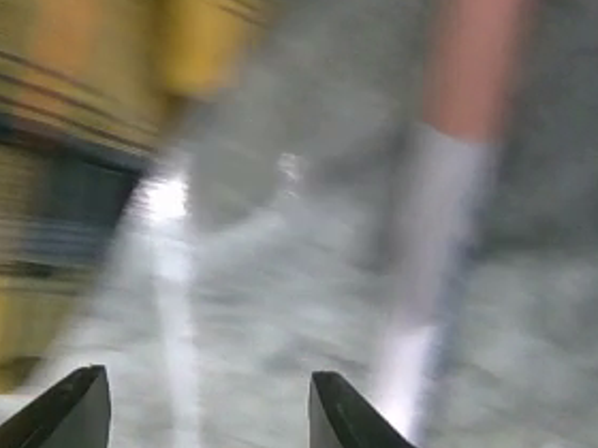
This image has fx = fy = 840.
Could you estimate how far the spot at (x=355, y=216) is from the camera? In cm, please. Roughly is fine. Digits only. 16
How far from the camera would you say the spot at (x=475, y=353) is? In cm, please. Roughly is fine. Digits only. 17
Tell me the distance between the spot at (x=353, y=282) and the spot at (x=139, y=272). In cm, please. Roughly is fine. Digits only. 4
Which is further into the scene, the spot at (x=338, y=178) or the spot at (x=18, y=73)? spot at (x=338, y=178)
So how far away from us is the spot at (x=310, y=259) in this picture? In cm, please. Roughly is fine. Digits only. 17
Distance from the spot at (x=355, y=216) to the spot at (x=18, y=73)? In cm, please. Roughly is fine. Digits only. 7
